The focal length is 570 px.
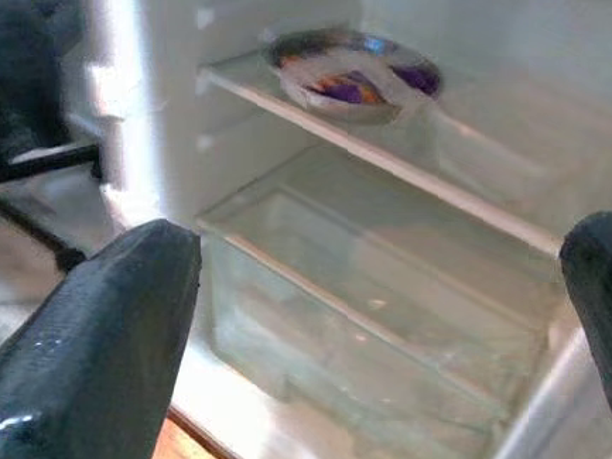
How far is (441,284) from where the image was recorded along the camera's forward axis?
1.943ft

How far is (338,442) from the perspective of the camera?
65.9cm

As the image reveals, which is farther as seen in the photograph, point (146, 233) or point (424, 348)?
point (424, 348)

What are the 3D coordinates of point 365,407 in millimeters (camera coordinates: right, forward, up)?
(62, 599, -184)

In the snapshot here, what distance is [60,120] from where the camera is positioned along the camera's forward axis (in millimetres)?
915

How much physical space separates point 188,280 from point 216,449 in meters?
0.660

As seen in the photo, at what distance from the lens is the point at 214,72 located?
0.494 meters

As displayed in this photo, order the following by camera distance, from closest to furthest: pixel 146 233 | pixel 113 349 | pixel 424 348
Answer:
pixel 113 349
pixel 146 233
pixel 424 348

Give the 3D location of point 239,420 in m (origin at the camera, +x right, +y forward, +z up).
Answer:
(-0.075, 0.673, -0.218)

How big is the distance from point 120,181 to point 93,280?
468 mm

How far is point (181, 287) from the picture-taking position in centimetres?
9.5

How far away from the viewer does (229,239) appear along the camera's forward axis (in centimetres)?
59.4

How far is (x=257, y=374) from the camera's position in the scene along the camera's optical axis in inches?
27.29

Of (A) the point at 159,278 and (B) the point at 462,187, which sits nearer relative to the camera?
(A) the point at 159,278

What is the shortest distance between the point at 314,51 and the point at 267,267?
222mm

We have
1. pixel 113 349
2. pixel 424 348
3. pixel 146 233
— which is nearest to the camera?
pixel 113 349

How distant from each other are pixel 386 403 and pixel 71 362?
1.796 feet

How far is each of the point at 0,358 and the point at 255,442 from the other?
63.2 centimetres

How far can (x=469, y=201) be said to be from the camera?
349 millimetres

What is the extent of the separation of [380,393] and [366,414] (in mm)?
45

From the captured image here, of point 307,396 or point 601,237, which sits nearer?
point 601,237

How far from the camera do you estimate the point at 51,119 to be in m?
0.906

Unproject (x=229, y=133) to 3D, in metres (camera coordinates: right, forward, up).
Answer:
(-0.073, 0.560, 0.094)
